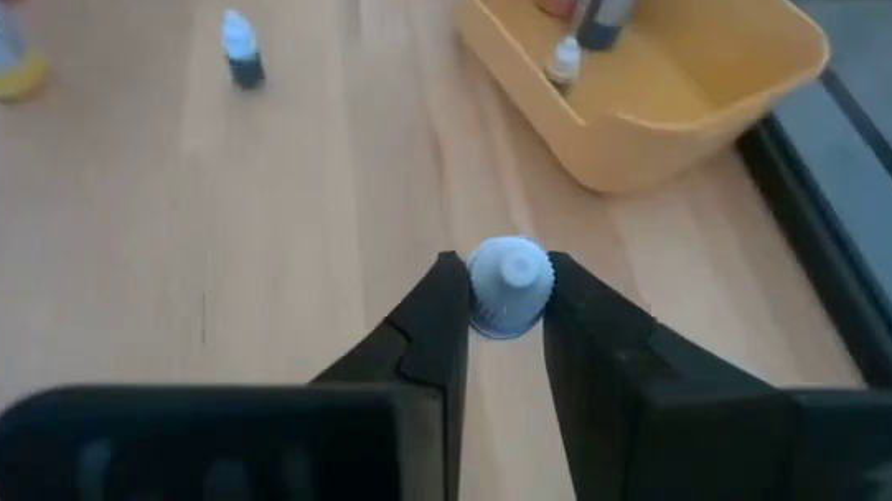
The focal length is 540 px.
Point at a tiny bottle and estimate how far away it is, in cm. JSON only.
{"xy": [239, 37], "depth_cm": 28.3}
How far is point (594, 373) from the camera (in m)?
0.07
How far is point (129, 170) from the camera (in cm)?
27.3
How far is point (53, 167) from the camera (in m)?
0.27
